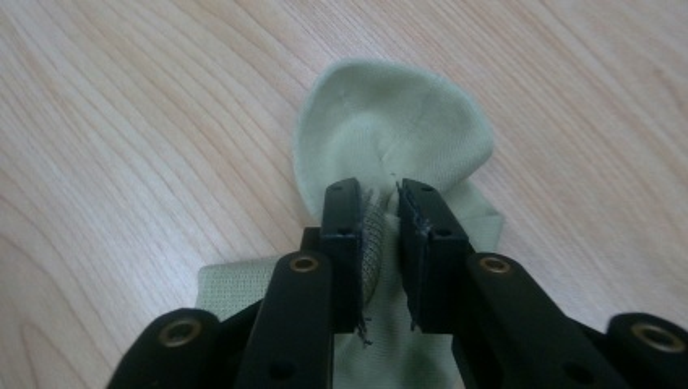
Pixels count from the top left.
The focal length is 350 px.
Between point <508, 336> and point <460, 42>, the object deeper in the scene is point <460, 42>.
Of point <36, 180> and point <438, 346>, the one in front from the camera's view is point <438, 346>.
Seen from the camera, point <542, 156> lies at a depth of 0.125m.
The distance from the camera to point <549, 68> is 0.136m.
From the lens, point <189, 114> is about 0.127m away.
